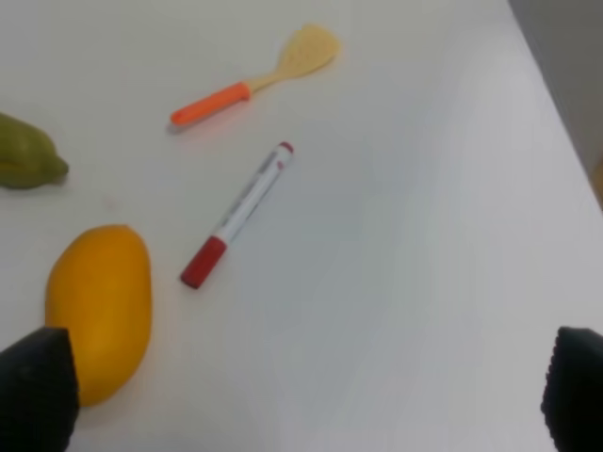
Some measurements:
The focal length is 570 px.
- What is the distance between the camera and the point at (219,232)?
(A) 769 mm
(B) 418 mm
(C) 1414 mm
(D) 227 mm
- B
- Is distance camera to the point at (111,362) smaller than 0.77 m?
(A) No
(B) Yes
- B
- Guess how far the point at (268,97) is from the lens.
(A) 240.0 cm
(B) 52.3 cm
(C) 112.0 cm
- B
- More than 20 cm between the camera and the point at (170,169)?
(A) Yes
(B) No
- A
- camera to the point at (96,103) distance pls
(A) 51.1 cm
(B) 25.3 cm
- A
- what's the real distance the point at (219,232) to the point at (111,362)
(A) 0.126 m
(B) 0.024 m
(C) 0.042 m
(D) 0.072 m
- A
